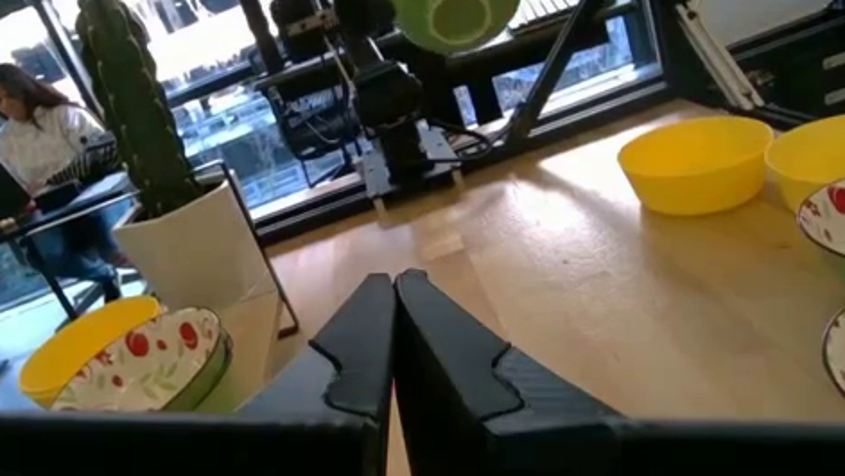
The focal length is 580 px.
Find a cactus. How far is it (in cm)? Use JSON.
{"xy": [115, 54], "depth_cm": 57.1}
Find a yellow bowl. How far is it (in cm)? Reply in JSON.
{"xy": [705, 144], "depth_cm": 53.7}
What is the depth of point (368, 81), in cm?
70.3
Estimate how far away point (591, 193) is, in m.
0.591
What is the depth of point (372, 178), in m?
0.798
